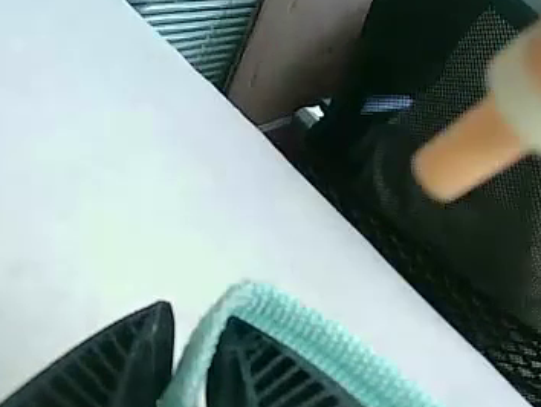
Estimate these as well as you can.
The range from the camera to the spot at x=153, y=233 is 31.6 cm.
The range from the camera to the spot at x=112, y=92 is 35.1 cm.
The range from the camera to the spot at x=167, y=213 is 32.6 cm.
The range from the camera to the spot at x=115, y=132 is 33.8 cm.
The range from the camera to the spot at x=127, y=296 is 29.3 cm.
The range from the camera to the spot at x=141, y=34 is 38.6 cm.
